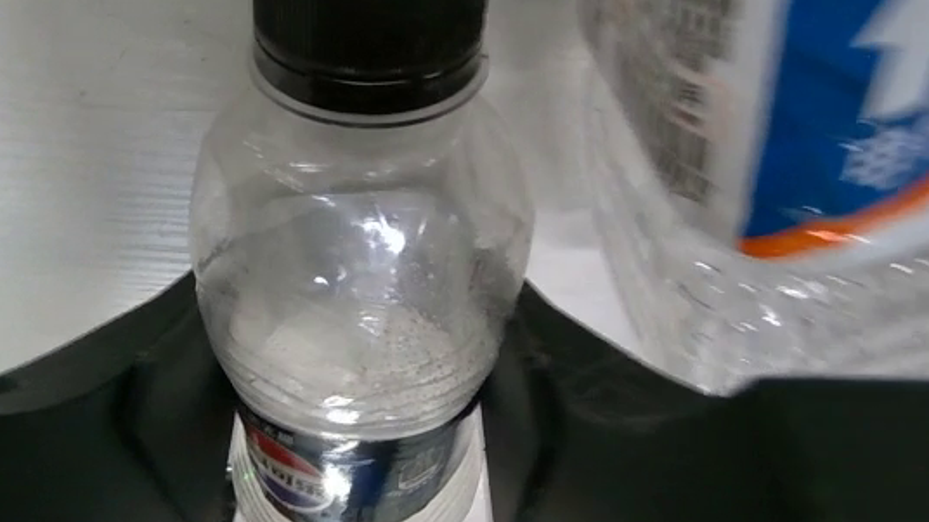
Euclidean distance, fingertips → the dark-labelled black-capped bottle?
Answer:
0.063 metres
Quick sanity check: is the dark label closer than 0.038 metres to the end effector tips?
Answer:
no
